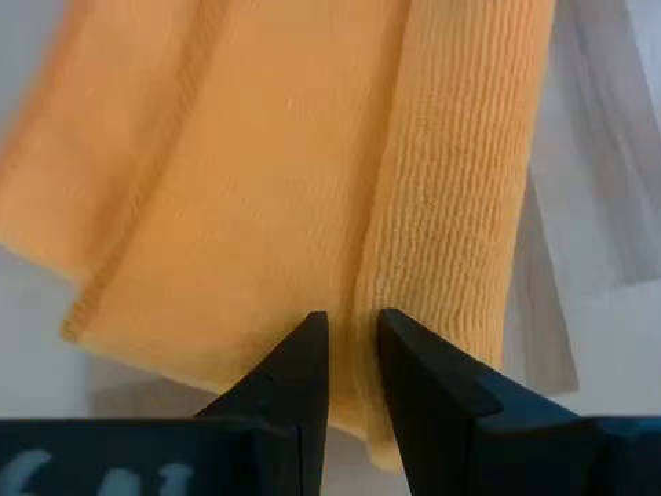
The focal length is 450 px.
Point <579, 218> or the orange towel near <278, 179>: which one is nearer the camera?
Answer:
The orange towel near <278, 179>.
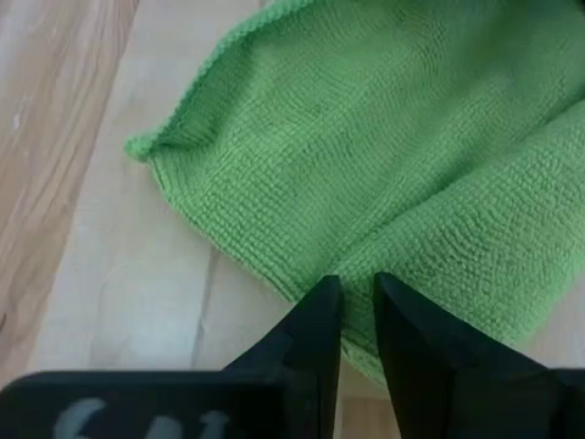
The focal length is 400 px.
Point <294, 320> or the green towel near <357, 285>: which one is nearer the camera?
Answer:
Point <294, 320>.
